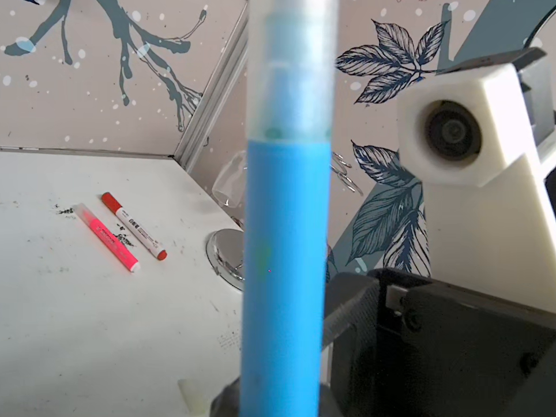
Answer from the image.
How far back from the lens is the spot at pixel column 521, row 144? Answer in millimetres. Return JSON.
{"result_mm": 114}
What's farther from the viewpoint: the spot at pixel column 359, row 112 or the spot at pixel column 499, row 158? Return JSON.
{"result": "spot at pixel column 359, row 112"}
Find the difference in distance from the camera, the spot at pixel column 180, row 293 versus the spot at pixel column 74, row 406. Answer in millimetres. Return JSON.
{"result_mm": 193}
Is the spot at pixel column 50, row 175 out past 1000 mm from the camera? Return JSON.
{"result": false}
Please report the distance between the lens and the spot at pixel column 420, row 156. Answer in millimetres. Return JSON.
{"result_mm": 133}
